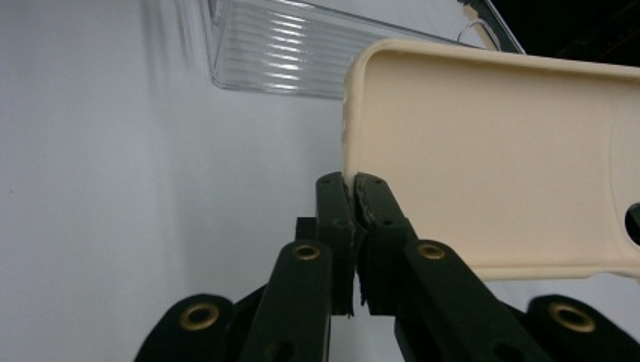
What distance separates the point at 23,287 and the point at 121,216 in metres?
0.043

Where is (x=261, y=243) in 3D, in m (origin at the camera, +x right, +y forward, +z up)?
(-0.031, 0.177, -0.034)

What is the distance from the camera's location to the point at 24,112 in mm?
160

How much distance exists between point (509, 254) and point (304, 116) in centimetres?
16.3

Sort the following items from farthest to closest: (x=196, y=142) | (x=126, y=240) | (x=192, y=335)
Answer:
1. (x=196, y=142)
2. (x=126, y=240)
3. (x=192, y=335)

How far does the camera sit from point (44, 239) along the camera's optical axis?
13.9 cm

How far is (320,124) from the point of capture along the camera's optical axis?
0.783 feet

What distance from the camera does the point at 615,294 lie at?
289mm

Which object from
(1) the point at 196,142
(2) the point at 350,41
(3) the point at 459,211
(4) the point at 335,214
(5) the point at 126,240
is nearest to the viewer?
(4) the point at 335,214

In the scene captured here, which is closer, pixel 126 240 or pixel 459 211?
pixel 459 211

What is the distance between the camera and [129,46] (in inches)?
7.97

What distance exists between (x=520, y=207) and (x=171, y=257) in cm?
14.8

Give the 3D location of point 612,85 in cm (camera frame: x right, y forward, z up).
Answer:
(9.9, 11.0, 3.2)

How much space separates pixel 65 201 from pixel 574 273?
207 mm

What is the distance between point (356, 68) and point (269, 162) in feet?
0.412

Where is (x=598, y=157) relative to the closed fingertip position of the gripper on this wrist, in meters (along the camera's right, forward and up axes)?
(0.090, 0.002, 0.015)

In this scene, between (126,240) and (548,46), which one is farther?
(548,46)

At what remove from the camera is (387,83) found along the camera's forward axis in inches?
3.74

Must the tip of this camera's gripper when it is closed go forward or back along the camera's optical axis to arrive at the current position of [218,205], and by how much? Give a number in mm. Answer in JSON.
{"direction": "forward", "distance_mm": 65}

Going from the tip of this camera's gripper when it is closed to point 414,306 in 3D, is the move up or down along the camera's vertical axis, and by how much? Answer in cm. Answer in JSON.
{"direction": "down", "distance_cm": 1.8}

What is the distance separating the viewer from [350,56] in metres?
0.293

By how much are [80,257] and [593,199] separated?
0.204m

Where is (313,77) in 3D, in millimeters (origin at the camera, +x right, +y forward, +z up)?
(-5, 258, 81)

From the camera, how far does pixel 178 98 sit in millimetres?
200

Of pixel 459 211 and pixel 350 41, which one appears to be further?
pixel 350 41

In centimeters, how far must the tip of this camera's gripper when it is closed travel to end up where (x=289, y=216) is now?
8.5

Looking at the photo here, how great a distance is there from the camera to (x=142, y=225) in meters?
0.158
